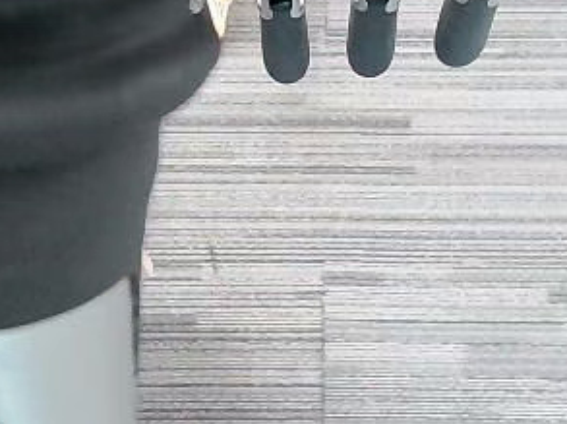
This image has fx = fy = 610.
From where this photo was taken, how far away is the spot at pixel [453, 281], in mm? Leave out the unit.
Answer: 568
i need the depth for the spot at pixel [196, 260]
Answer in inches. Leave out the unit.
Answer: 22.6
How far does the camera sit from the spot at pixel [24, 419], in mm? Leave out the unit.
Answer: 64
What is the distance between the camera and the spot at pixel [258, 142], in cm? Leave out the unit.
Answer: 63.9
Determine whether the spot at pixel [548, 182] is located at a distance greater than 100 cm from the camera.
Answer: no
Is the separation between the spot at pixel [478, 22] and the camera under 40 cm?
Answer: yes
